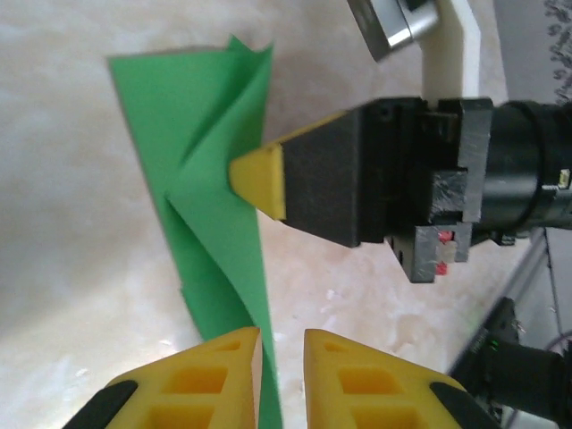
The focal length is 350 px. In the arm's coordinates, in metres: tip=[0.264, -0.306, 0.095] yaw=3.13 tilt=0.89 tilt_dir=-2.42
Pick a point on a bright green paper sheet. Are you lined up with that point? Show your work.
Bright green paper sheet: at (193, 106)
Spot straight below the gripper: (157, 307)
Error right in the picture ≈ 0.011 m
Error up in the picture ≈ 0.093 m
Picture right, in the arm's axes = (cos(yaw), sin(yaw)) = (cos(3.13), sin(3.13)) = (-1.000, 0.012)
Picture up, in the arm's axes = (-sin(yaw), cos(yaw)) = (-0.012, -1.000)
Move = error right × picture right + error up × picture up = 0.011 × (-1.000, 0.012) + 0.093 × (-0.012, -1.000) = (-0.012, -0.093) m
Goal = tip + move = (0.264, -0.306) + (-0.012, -0.093) = (0.252, -0.399) m
Length of the move = √((-0.012)² + (-0.093)²) = 0.094 m
Lined up (within 0.02 m)? 0.094 ≥ 0.02, so no
